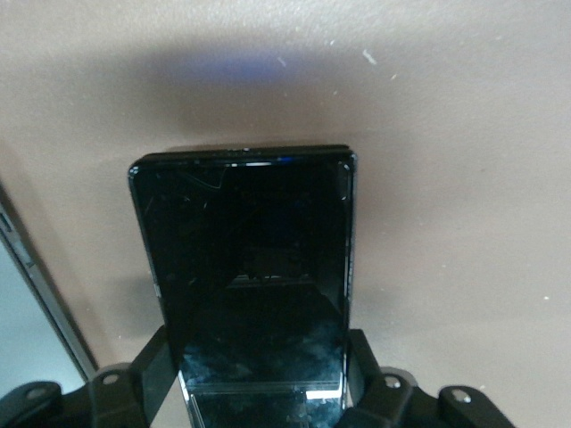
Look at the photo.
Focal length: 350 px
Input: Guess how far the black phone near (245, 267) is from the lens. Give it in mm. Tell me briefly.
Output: It's 114 mm away.
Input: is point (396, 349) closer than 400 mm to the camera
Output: yes
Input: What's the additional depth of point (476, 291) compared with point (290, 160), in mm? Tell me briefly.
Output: Around 51 mm, I think.
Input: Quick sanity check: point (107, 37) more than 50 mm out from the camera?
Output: yes
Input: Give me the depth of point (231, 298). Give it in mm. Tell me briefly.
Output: 119 mm or so.
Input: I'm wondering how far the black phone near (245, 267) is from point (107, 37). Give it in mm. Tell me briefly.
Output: It's about 85 mm.
